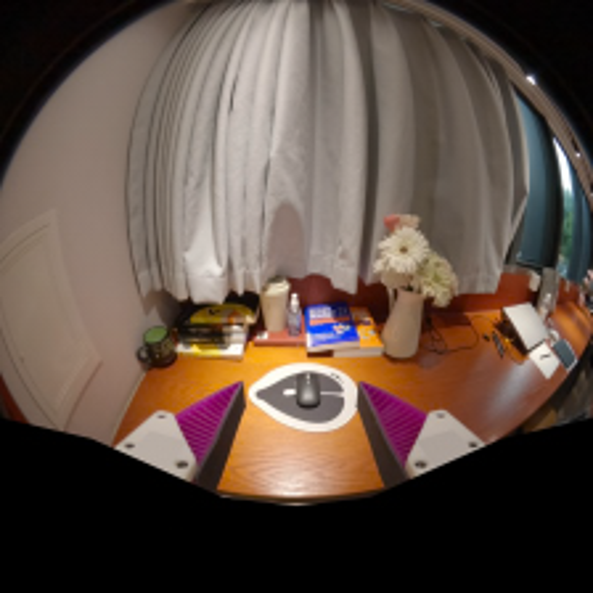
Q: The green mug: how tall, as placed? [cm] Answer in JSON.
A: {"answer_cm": 10.0}
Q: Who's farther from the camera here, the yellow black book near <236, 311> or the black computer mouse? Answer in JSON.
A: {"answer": "yellow black book"}
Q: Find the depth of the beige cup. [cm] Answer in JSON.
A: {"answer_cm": 64.4}
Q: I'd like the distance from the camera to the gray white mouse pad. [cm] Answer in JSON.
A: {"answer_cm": 53.0}
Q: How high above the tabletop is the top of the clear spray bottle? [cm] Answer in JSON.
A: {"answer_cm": 14.2}
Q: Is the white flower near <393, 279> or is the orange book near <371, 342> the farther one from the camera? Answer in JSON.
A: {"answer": "orange book"}
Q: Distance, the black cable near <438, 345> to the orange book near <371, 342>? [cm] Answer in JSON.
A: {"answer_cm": 25.8}
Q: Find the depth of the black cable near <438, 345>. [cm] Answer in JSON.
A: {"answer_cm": 65.8}
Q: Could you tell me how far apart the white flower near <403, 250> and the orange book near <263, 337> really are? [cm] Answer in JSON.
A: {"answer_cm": 46.3}
